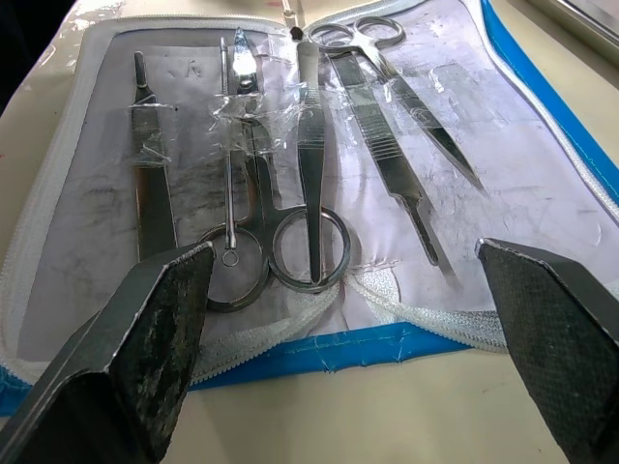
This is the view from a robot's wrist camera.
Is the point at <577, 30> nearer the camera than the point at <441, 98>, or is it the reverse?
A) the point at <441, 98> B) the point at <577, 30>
A
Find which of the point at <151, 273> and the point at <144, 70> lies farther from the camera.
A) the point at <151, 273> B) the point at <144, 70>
B
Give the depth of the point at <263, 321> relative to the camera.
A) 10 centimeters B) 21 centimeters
A
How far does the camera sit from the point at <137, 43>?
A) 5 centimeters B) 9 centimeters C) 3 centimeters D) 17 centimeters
D
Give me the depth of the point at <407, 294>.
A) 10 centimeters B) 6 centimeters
A
